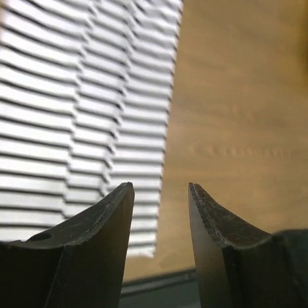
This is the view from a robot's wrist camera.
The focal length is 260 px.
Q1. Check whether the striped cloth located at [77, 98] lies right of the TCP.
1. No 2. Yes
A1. 1

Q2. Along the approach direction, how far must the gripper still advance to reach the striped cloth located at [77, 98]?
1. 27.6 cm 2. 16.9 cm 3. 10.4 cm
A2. 2

